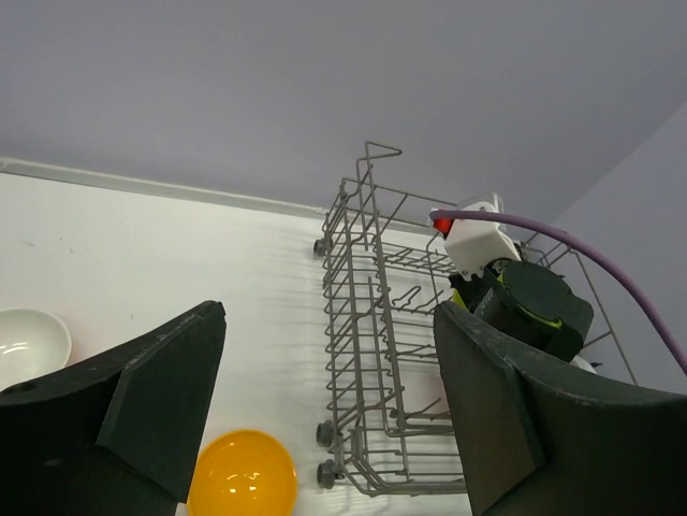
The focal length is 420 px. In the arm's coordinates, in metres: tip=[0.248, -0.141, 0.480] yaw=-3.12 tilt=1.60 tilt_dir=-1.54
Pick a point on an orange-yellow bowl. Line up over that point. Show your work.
Orange-yellow bowl: pixel (244, 475)
Spot straight below the gripper: below the picture
Error right in the picture ≈ 0.043 m
Error up in the picture ≈ 0.049 m
Picture right, in the arm's axes = (cos(yaw), sin(yaw)) = (cos(-3.12), sin(-3.12)) = (-1.000, -0.022)
Picture up, in the arm's axes = (-sin(yaw), cos(yaw)) = (0.022, -1.000)
Move = error right × picture right + error up × picture up = 0.043 × (-1.000, -0.022) + 0.049 × (0.022, -1.000) = (-0.042, -0.050) m
Target = tip + move = (0.248, -0.141) + (-0.042, -0.050) = (0.206, -0.191) m
Distance to move = √((-0.042)² + (-0.050)²) = 0.065 m
Lined up to begin with (within 0.02 m)? 0.065 ≥ 0.02, so no
